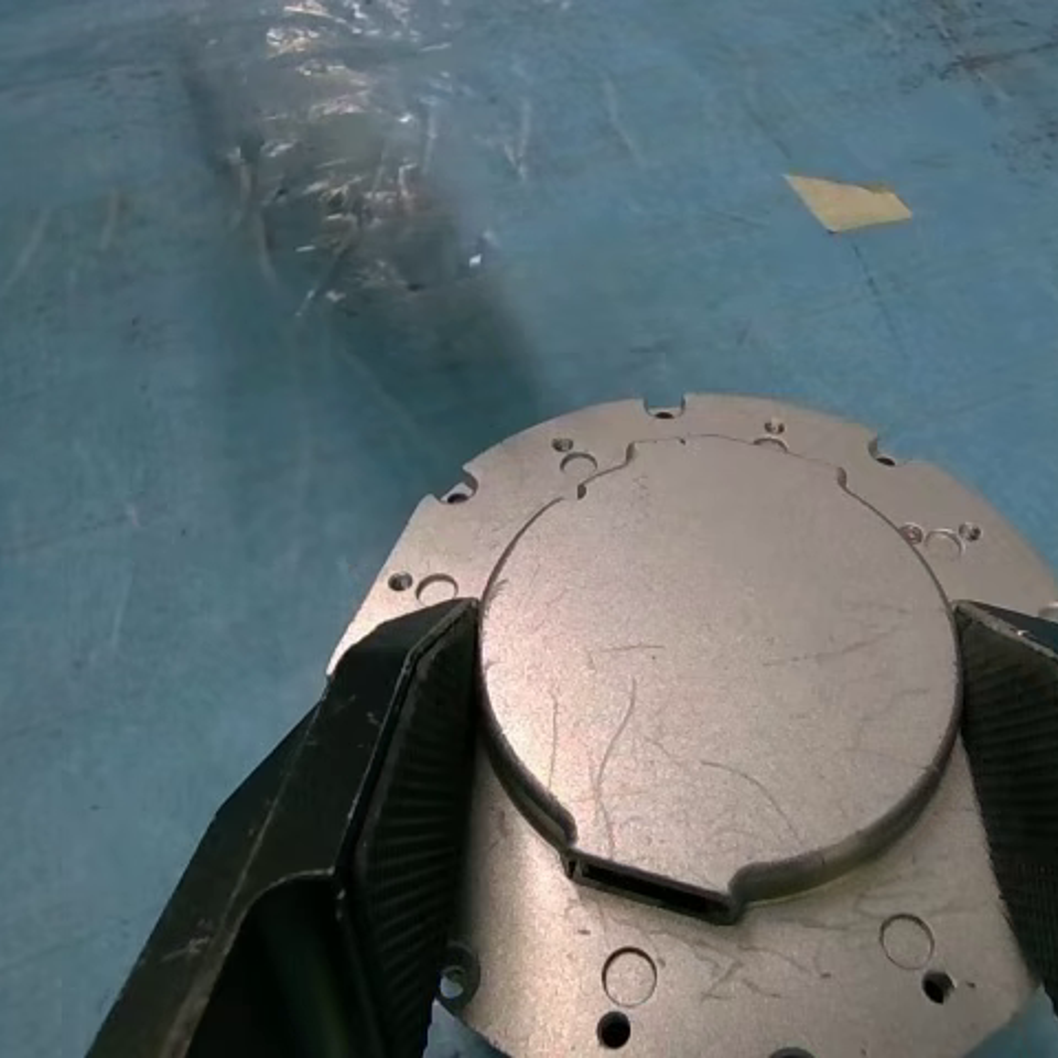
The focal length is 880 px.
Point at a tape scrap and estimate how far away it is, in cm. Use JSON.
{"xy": [847, 203], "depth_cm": 23.7}
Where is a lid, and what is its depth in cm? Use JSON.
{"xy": [717, 662], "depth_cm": 9.5}
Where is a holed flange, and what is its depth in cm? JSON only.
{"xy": [565, 466], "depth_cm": 12.0}
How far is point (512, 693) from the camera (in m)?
0.09
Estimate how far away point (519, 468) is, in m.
0.12
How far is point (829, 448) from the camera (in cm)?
12.3
